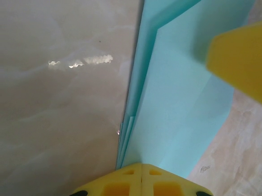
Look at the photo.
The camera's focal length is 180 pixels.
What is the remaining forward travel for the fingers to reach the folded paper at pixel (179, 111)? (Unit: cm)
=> 1.9
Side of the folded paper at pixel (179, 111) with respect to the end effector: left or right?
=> right
